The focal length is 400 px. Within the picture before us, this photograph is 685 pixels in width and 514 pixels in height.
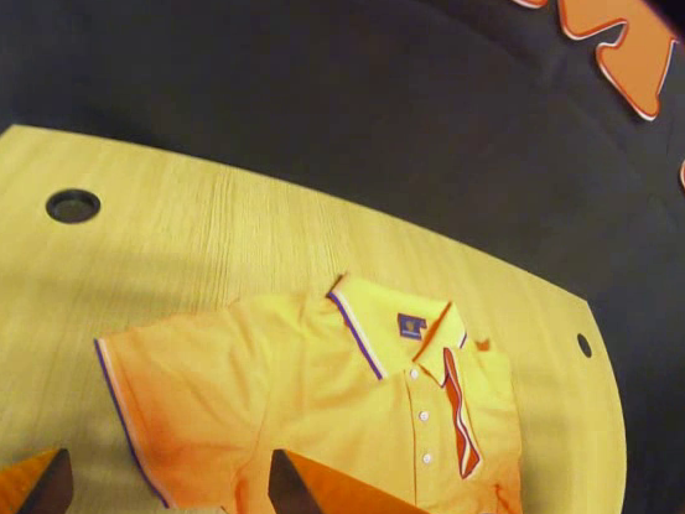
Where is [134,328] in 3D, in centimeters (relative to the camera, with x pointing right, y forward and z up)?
(-15.6, 26.5, -6.3)

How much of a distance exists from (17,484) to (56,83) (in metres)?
0.449

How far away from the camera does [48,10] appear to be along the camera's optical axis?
0.245m

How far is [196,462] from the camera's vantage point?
21.5 cm

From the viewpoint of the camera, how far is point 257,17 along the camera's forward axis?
0.313 metres

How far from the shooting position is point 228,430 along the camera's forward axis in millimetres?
246

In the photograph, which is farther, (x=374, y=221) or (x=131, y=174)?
(x=374, y=221)

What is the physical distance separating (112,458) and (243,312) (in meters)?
0.178

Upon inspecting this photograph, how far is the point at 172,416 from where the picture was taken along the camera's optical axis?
0.756 feet

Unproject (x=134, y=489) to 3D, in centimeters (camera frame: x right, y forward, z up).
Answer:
(-11.5, 18.3, -16.9)

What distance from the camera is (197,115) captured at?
0.399 m

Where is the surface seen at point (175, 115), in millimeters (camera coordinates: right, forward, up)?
(-172, 393, 185)

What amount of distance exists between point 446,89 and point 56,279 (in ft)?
1.474

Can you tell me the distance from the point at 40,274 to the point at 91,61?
10.47 inches

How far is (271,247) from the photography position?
1.372ft

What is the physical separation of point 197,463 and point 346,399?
0.469 feet

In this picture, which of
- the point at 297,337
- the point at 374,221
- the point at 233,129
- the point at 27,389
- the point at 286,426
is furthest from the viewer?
the point at 374,221

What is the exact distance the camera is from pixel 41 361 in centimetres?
20.6

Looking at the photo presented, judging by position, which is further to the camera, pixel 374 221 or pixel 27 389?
pixel 374 221

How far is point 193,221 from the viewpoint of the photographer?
1.277 feet

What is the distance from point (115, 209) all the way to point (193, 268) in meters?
0.111

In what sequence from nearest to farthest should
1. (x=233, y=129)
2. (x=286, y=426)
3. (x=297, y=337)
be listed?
(x=286, y=426), (x=297, y=337), (x=233, y=129)

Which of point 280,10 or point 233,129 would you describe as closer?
point 280,10
